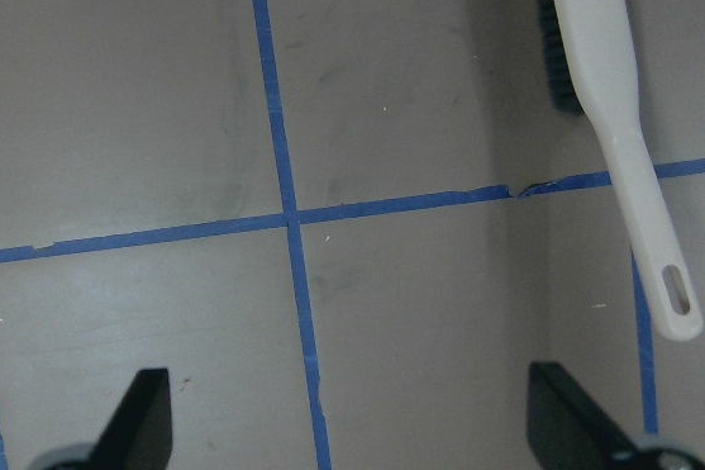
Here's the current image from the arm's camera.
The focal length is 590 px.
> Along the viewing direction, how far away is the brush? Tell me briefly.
Somewhere near 34.9 cm.
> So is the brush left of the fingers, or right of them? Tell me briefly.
Right, that's it.
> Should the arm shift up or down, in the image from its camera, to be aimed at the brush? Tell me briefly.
Go up to aim at the brush.
